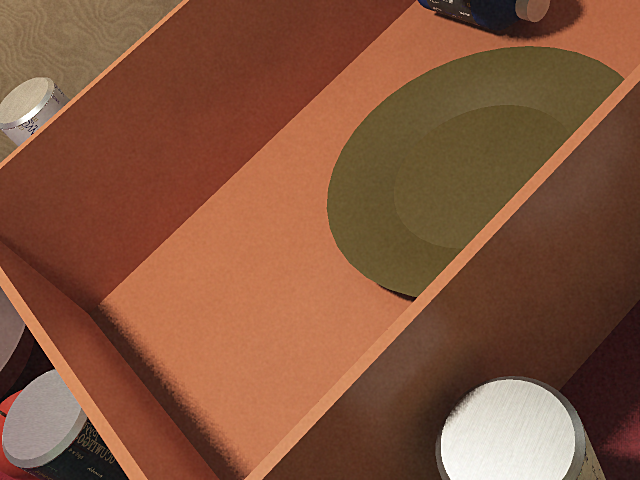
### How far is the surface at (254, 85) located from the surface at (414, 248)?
~24.2cm

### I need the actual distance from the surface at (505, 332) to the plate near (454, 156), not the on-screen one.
~25.4cm

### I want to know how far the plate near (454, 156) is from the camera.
~65.7cm

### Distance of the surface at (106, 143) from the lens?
~67.6cm

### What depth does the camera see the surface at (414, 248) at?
~61.2cm

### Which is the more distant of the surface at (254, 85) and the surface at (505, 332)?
the surface at (254, 85)

